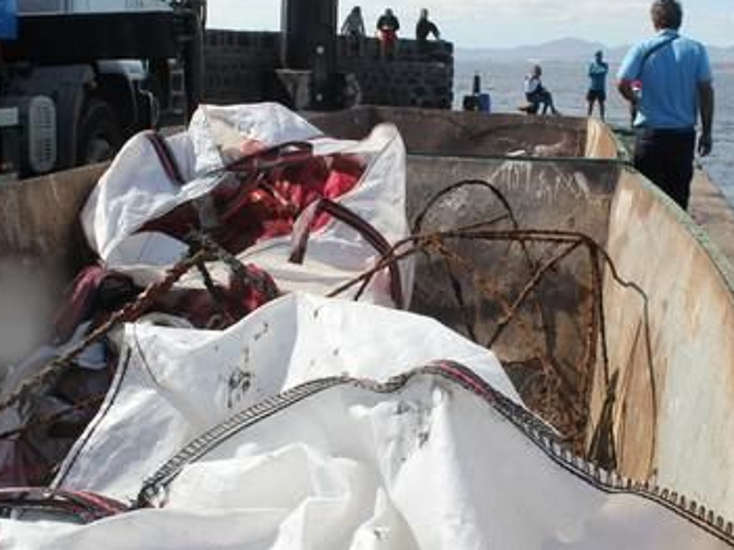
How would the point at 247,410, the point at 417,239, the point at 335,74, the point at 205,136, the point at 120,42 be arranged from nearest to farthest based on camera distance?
the point at 247,410, the point at 417,239, the point at 205,136, the point at 120,42, the point at 335,74

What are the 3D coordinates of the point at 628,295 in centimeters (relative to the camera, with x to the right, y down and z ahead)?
(102, 8, 446)

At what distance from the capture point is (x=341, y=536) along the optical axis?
2.12m

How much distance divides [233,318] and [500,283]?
174 centimetres

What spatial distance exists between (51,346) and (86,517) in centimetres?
166

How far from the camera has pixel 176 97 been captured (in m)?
9.83

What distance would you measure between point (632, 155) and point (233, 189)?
3.92m

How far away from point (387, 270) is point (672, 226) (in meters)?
1.03

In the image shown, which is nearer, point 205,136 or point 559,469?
point 559,469

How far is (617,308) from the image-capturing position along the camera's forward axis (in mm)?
4613

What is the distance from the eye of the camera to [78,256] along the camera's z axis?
4750 millimetres

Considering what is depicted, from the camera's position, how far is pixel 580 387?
478 cm

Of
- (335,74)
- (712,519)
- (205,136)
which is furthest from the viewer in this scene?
(335,74)

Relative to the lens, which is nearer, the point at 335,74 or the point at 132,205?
the point at 132,205

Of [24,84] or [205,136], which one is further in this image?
[24,84]

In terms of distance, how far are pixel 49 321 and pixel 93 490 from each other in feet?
5.71

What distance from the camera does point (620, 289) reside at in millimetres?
4656

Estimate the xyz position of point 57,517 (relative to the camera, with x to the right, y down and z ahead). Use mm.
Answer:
(-637, 499, 2336)

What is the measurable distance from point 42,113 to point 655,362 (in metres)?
5.87

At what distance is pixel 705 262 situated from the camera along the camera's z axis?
3338 millimetres

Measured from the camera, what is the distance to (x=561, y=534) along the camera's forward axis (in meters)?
2.07

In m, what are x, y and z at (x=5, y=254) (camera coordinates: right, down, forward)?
(-1.31, -0.08, 4.10)

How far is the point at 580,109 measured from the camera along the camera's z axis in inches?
2442
